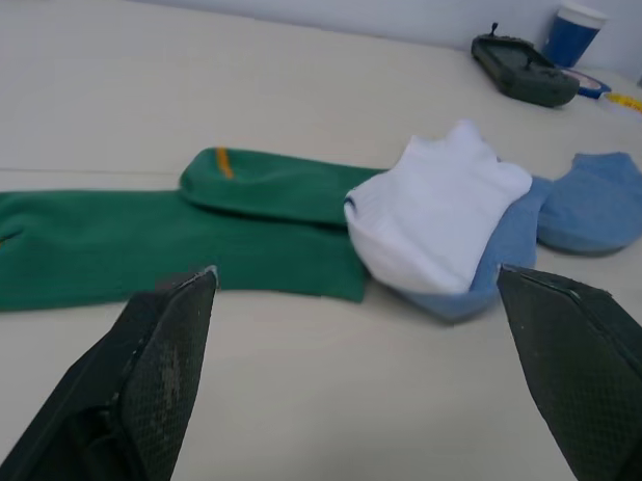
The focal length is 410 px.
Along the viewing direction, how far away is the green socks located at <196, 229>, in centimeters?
24.0 centimeters.
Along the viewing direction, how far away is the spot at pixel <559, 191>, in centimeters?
35.9 centimeters.
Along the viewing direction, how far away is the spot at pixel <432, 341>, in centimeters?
20.8 centimeters.
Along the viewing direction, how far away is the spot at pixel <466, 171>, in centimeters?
33.1 centimeters.
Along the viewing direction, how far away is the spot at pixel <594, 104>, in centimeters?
63.7 centimeters.
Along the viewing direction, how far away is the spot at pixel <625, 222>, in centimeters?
33.6 centimeters.
